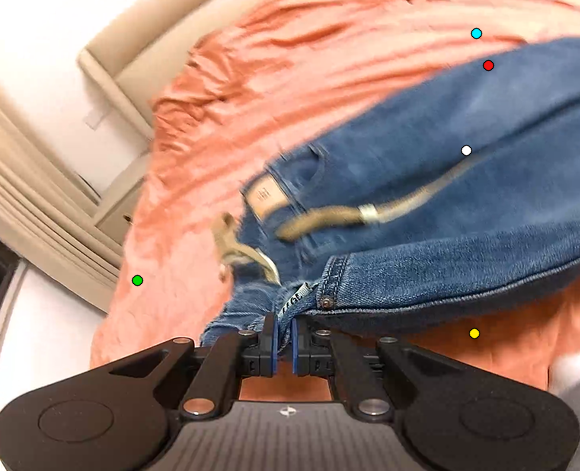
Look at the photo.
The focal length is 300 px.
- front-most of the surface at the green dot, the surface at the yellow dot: The surface at the yellow dot
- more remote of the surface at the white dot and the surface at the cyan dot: The surface at the cyan dot
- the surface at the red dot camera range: 36 cm
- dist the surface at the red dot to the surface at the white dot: 25 cm
